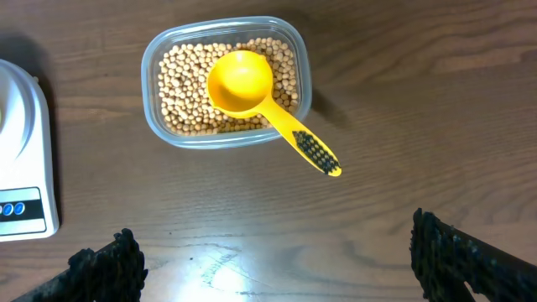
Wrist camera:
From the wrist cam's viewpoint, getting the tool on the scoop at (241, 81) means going up.
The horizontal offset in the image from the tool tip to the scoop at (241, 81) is 26 mm to the left.
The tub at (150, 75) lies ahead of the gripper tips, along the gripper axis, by 198 mm.
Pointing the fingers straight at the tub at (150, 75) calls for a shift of 114 mm to the left and 27 mm up.
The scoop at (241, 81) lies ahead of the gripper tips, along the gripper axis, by 200 mm.
